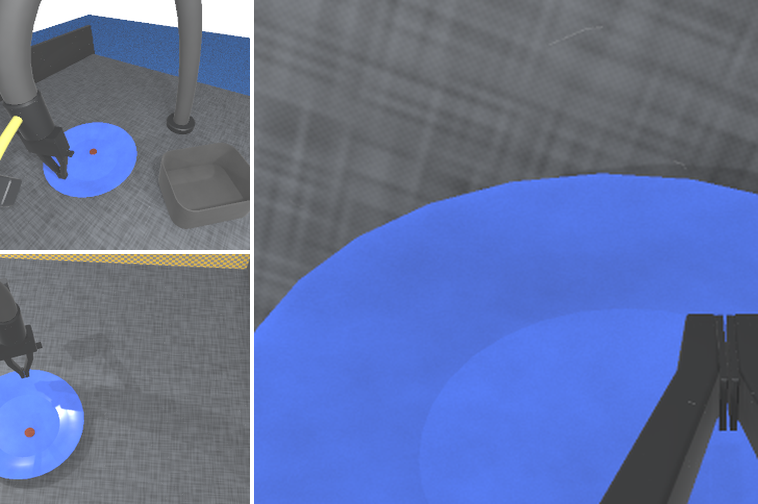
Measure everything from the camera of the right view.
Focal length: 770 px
### Depth estimate for the spot at (359, 332), please. (Unit: centimeters) Just the number.
23.8

### In three-dimensional space, how far apart are the plate @ (546, 370) and the spot at (429, 163)? (Unit: centimeters) Just the number.
7.4

### Quick sanity check: the spot at (547, 398) more than 60 cm out from the camera? Answer yes or no.
No.

### Which of the spot at (561, 151) and the plate @ (546, 370) is at the greater distance from the camera?
plate @ (546, 370)

### Tell me the distance between the camera and the spot at (631, 433). (Unit: centimeters) Just the number.
25.4

